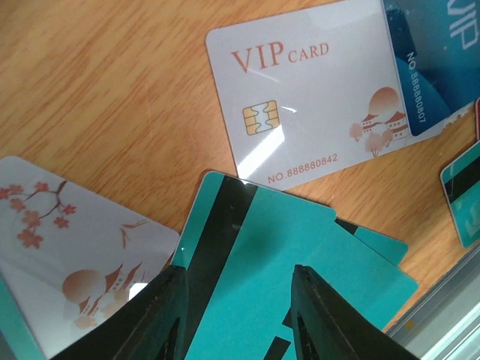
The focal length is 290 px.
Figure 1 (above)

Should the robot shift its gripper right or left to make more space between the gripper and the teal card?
left
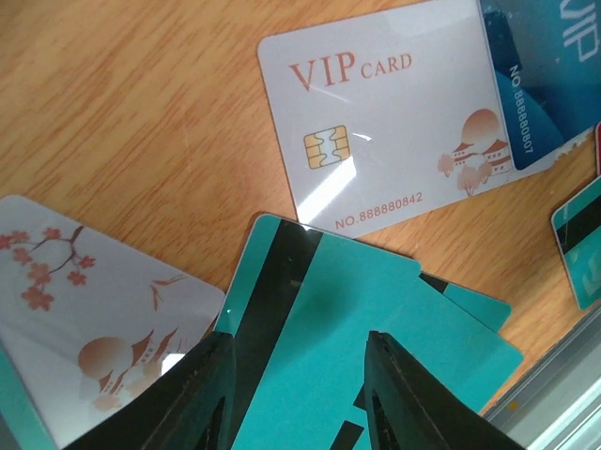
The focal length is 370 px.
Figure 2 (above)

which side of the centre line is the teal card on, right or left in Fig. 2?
right
